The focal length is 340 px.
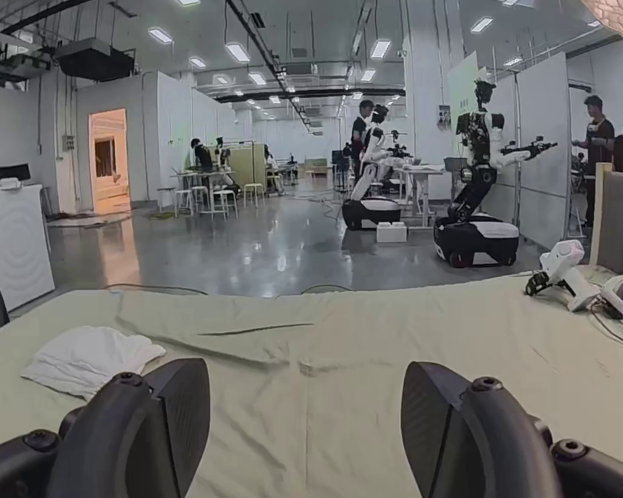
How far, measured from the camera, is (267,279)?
8.494 ft

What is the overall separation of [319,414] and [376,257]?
8.430ft

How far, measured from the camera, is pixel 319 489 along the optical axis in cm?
35.8

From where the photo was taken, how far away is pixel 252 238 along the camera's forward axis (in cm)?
394.9

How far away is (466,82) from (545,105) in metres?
1.314

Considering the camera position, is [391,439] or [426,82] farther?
[426,82]

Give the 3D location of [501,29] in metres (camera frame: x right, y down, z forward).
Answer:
(4.073, -4.564, 5.485)

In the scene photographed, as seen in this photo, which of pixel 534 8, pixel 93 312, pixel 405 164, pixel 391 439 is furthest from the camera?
pixel 534 8

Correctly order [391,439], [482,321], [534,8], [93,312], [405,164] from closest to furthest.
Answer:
[391,439], [482,321], [93,312], [405,164], [534,8]

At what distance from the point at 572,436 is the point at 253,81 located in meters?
7.798

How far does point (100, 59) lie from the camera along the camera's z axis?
5.051 m

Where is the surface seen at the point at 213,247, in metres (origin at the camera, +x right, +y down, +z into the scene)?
(-1.057, -0.004, 3.595)

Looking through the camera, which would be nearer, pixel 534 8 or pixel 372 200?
pixel 372 200

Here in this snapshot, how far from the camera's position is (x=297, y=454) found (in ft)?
1.379

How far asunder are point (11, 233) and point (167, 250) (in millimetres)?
1832

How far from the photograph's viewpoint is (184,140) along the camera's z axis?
6.786 meters

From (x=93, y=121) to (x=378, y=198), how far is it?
20.567 ft

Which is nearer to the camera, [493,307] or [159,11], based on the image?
[493,307]

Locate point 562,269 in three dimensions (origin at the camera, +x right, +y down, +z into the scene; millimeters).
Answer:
(701, 71, 790)

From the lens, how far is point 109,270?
112.29 inches

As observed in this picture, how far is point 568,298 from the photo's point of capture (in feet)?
2.609

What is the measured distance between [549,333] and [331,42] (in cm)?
774.8

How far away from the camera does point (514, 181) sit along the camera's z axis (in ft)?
10.668
